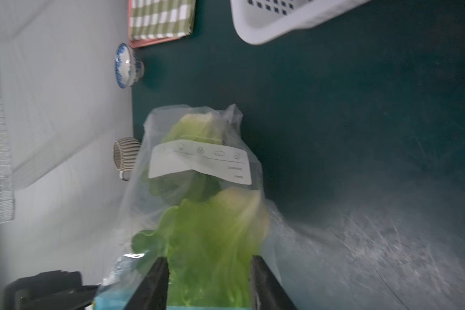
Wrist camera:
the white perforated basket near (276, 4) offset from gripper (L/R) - right by 3.3 in
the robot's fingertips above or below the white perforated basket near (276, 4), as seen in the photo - below
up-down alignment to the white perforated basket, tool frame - up by 5.1 in
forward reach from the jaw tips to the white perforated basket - 9.4 in
